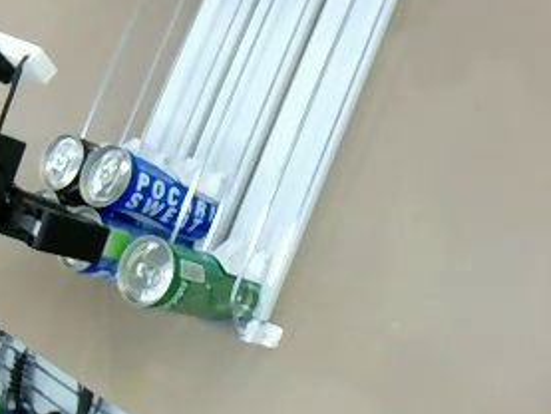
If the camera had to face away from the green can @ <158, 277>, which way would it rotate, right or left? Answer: right
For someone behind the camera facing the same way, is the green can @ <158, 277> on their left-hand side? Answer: yes
